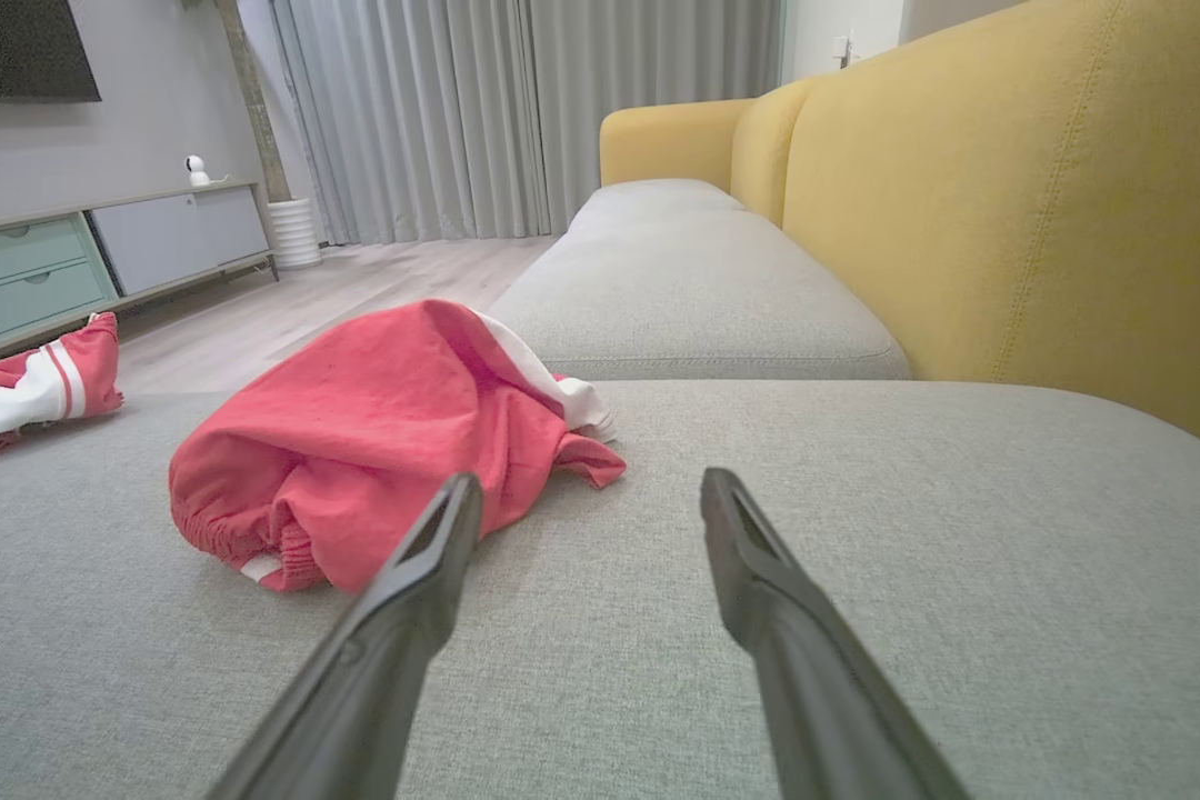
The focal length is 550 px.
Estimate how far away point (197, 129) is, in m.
2.75
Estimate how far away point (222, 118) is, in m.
2.91
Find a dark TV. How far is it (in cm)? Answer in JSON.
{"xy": [7, 59], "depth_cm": 179.5}
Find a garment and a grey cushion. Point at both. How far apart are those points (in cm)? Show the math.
Garment: at (417, 398), depth: about 25.8 cm
Grey cushion: at (673, 290), depth: about 72.5 cm
Difference across the image: about 27.0 cm
Depth difference = 72.5 - 25.8 = 46.7 cm
Straight-line distance = sqrt(difference across the image^2 + depth difference^2) = sqrt(27.0^2 + 46.7^2) = 53.9 cm
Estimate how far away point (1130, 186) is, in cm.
43.3
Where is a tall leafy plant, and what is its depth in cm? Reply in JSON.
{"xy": [273, 168], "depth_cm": 306.0}
